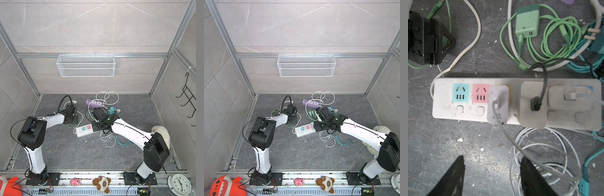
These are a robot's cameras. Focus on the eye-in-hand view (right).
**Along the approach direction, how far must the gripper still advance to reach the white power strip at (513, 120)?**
3.7 in

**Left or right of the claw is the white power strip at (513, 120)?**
Right

